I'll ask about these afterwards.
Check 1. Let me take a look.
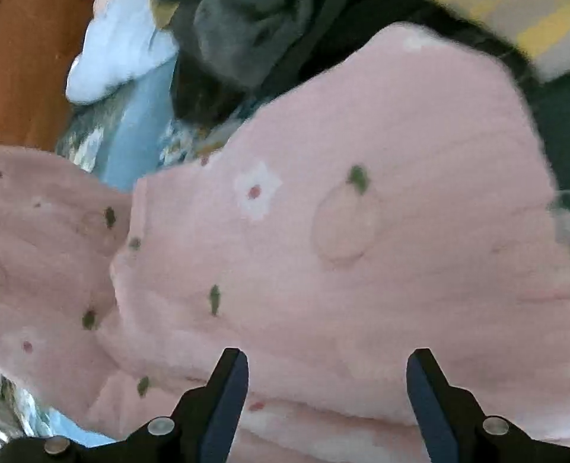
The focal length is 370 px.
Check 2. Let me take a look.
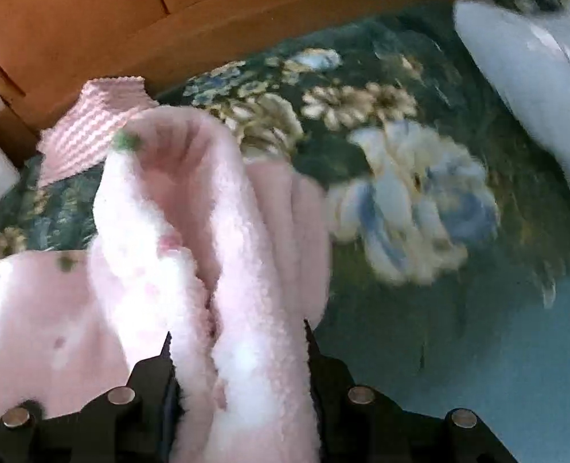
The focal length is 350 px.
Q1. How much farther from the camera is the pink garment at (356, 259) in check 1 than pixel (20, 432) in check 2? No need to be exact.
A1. 11 centimetres

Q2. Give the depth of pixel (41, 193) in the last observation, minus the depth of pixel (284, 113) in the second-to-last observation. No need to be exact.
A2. 20 centimetres

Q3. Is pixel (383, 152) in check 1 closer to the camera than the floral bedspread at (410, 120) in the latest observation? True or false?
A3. true

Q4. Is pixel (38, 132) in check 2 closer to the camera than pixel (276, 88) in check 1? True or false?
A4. false

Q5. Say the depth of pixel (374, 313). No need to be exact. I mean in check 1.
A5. 15 centimetres

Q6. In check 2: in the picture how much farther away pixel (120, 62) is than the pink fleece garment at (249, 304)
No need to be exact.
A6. 34 centimetres

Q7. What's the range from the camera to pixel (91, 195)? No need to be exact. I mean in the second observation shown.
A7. 40 centimetres

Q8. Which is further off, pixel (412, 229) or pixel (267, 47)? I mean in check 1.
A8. pixel (267, 47)

